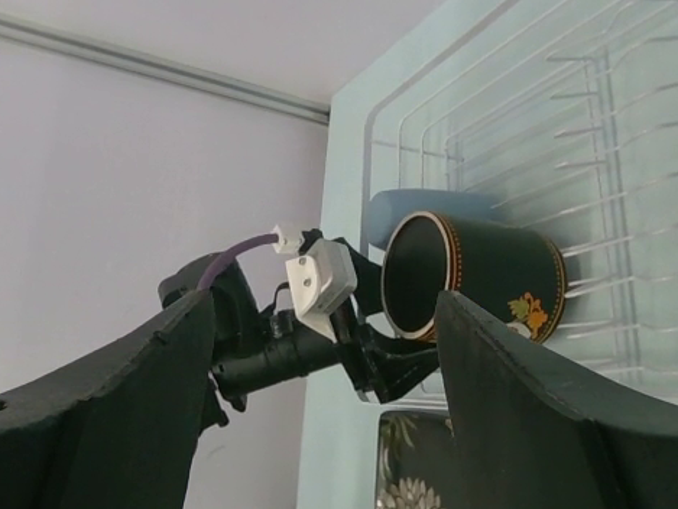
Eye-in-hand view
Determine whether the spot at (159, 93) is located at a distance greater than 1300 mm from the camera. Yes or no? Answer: no
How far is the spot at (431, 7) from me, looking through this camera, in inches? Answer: 28.5 in
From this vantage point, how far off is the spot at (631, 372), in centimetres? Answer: 40.7 cm
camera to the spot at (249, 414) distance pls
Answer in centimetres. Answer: 93.4 cm
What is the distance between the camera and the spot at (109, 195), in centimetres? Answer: 88.1 cm
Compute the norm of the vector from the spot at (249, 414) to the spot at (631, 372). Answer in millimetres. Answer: 660 mm
